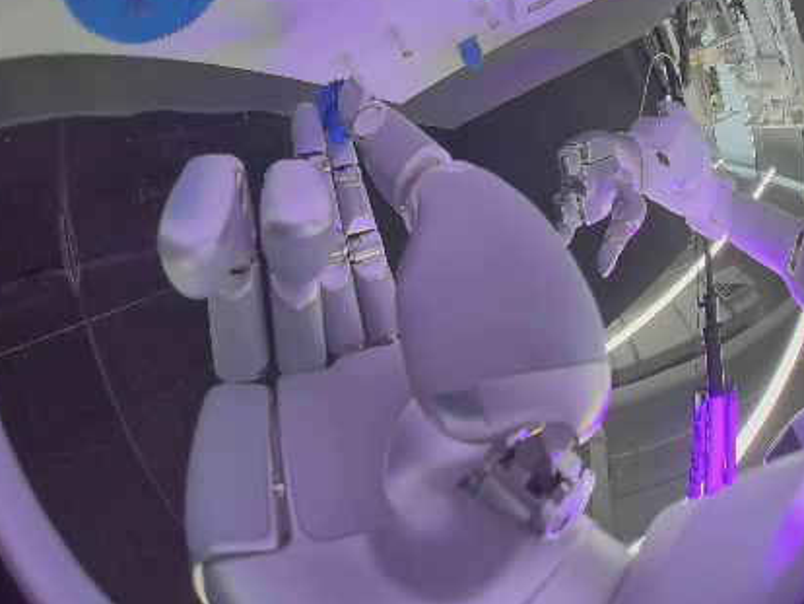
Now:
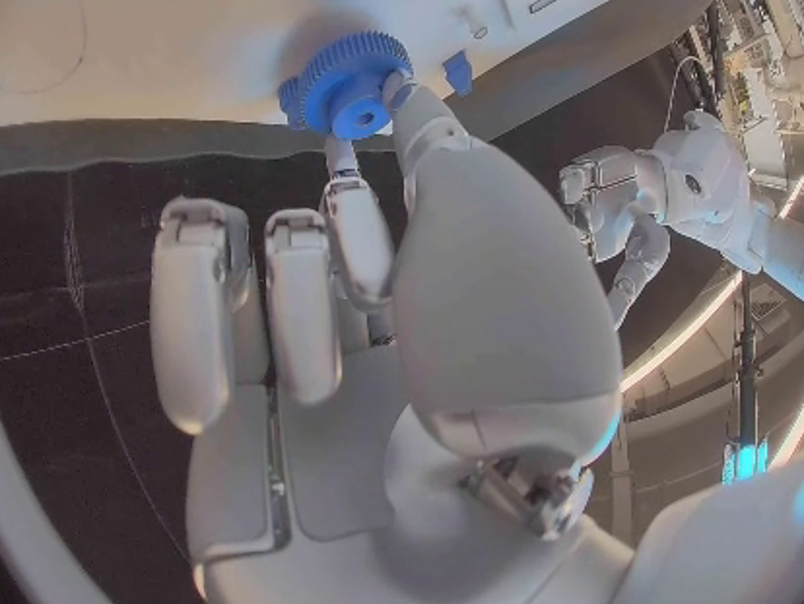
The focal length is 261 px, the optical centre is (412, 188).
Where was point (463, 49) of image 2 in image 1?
[474, 34]
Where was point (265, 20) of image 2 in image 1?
[356, 0]
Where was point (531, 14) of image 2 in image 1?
[528, 12]
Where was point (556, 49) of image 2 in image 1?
[543, 38]
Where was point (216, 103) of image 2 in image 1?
[290, 62]
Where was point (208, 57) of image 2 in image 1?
[305, 21]
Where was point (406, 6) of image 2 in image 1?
[447, 2]
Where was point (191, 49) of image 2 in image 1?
[295, 13]
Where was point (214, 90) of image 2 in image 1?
[294, 50]
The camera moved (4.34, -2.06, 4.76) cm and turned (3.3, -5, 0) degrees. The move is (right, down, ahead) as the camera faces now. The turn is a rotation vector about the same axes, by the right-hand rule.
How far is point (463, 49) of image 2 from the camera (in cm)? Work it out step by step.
Same point in image 1: (474, 34)
Lens distortion: too large to triangulate
Depth by eye ≈ 18.9 cm
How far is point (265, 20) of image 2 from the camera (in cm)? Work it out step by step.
Same point in image 1: (356, 0)
Lens distortion: too large to triangulate
Depth by eye ≈ 9.4 cm
